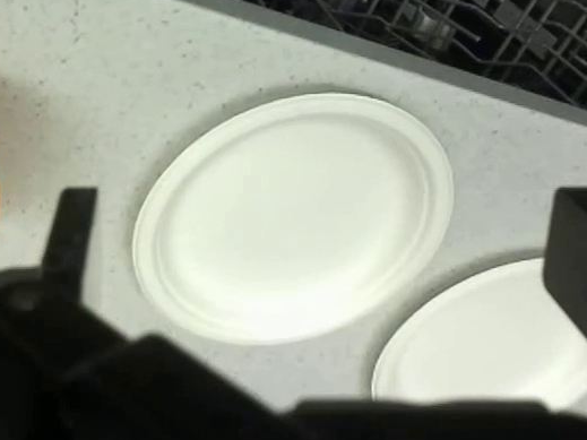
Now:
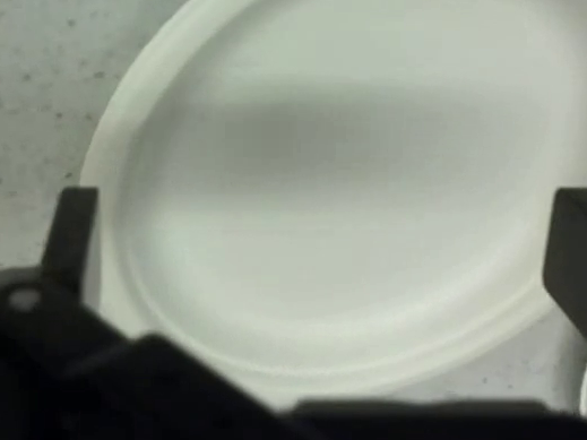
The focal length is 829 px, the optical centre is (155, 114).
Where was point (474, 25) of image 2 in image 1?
[355, 156]
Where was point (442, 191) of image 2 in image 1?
[322, 238]
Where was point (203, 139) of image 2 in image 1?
[208, 185]
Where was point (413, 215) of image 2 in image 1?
[304, 248]
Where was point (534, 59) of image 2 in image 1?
[381, 179]
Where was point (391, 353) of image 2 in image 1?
[275, 324]
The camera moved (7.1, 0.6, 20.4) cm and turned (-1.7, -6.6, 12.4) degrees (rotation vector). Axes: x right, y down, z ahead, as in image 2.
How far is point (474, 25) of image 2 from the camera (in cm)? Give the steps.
Same point in image 1: (355, 156)
Lens distortion: small
With the camera's turn undone = (355, 156) rotated by (1.7, 6.6, -12.4) degrees = (460, 77)
Disparity in y = 77 - 25 = 52 px
Pixels from centre = 77 - 114 = -37 px
Depth = (focal length * move down - pixels from centre * move ahead) / disparity = (829 * 0.6 - (-37) * 20.4) / 52 = (497.4 - (-754.8)) / 52 = 1252.2 / 52 = 24.1 cm
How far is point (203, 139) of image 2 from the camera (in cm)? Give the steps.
Same point in image 1: (208, 185)
Lens distortion: small
With the camera's turn undone = (208, 185) rotated by (1.7, 6.6, -12.4) degrees = (316, 138)
Disparity in x = 316 - 203 = 113 px
Pixels from centre = 316 - 155 = 161 px
Depth = (focal length * move right - pixels from centre * move ahead) / disparity = (829 * 7.1 - 161 * 20.4) / 113 = (5885.9 - 3284.4) / 113 = 2601.5 / 113 = 23.0 cm
